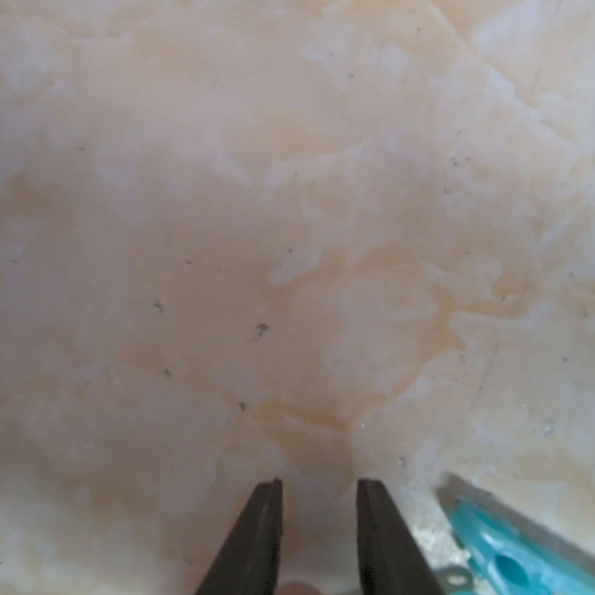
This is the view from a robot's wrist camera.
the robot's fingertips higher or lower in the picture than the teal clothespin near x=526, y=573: higher
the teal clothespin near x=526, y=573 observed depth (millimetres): 96
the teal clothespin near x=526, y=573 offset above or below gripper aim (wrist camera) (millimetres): down 17
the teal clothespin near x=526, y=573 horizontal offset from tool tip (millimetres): right 56
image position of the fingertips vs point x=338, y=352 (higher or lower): lower
